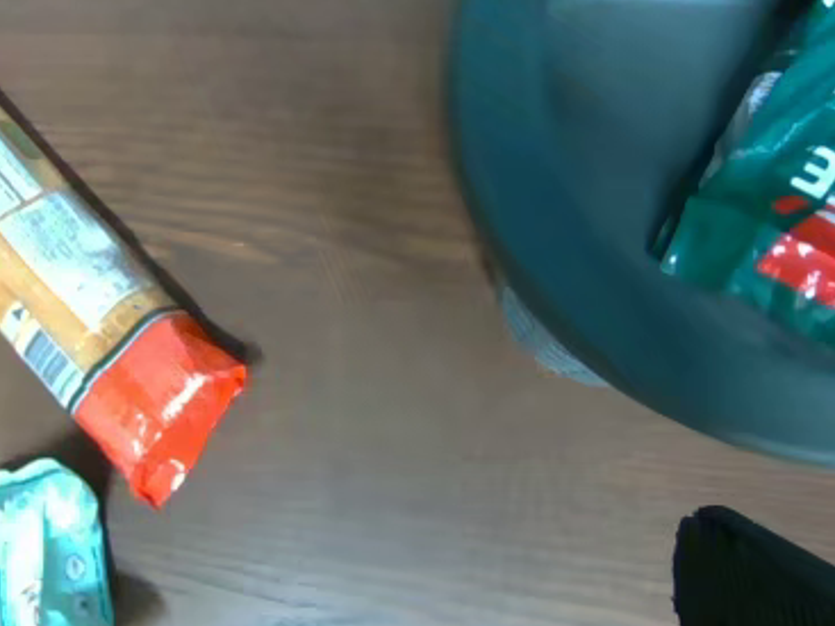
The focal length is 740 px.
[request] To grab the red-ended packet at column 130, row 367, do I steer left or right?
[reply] left
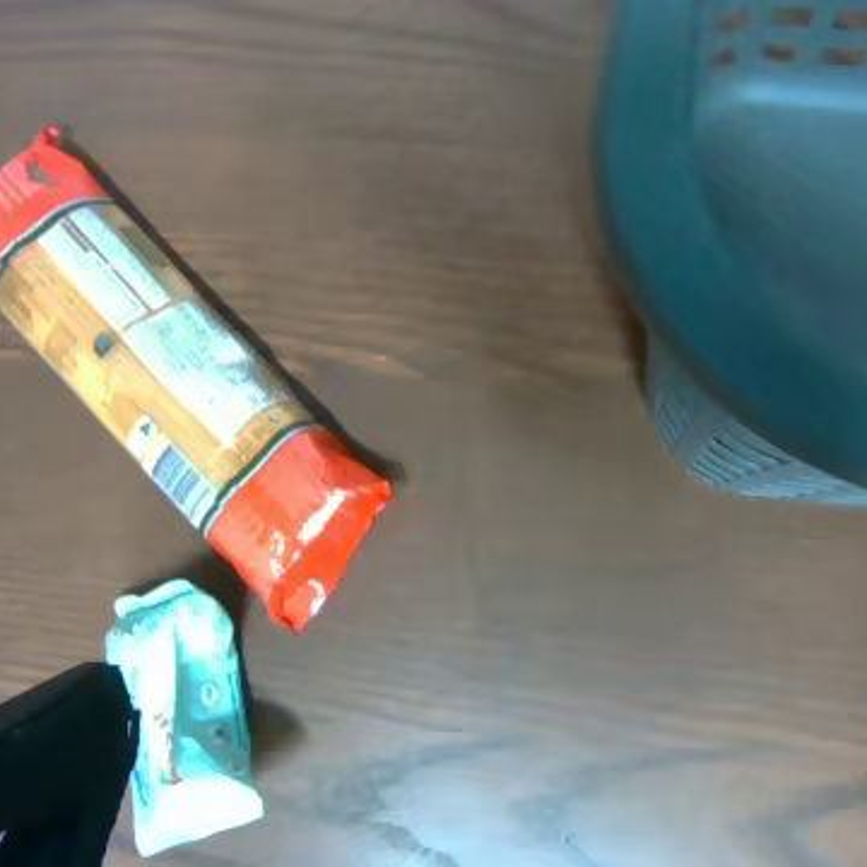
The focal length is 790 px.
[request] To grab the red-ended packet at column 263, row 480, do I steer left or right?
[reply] left
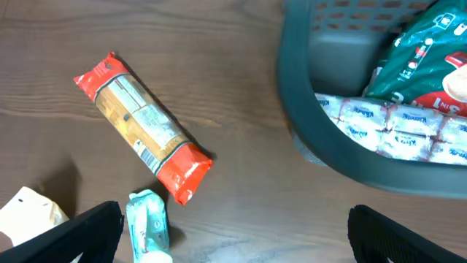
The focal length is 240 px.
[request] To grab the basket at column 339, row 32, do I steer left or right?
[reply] right
